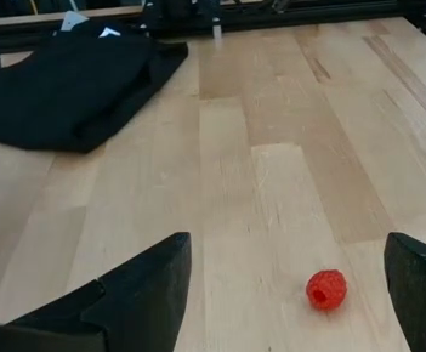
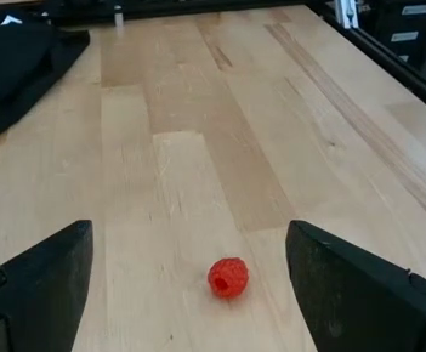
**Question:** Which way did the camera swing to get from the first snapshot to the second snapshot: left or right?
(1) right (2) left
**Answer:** 1

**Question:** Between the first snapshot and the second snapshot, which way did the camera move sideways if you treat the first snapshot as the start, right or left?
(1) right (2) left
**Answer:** 1

